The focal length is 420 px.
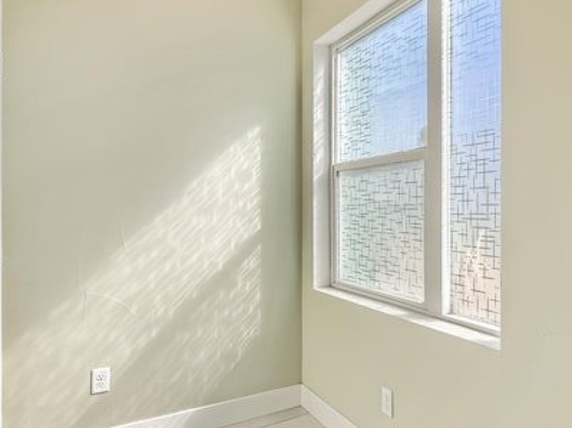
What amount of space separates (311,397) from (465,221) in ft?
4.87

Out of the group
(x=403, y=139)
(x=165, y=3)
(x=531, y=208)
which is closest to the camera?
(x=531, y=208)

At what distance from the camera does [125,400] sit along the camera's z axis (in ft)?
7.31

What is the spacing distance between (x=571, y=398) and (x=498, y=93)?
101 centimetres

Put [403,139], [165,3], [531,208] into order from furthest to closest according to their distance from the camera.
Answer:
[165,3] → [403,139] → [531,208]

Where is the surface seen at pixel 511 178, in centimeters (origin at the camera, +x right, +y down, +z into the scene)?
(70, -11, 122)

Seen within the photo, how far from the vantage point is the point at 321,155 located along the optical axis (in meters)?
2.49

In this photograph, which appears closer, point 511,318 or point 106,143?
point 511,318

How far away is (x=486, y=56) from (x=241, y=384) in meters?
2.10

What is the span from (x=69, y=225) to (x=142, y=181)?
381 millimetres

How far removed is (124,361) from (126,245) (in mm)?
583

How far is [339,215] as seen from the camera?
2461mm

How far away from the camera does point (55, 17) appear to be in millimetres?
2087

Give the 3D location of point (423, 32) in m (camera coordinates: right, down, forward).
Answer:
(0.62, -0.81, 1.80)

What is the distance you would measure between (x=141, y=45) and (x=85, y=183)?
752 mm

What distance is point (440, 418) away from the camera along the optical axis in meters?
1.52

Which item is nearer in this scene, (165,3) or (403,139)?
(403,139)

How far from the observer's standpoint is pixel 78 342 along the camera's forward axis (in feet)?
7.03

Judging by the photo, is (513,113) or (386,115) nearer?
(513,113)

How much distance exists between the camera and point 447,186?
5.40 feet

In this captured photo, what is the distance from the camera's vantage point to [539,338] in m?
1.13

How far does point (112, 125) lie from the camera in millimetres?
2186

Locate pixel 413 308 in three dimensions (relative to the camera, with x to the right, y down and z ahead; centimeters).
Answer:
(58, 43, 181)
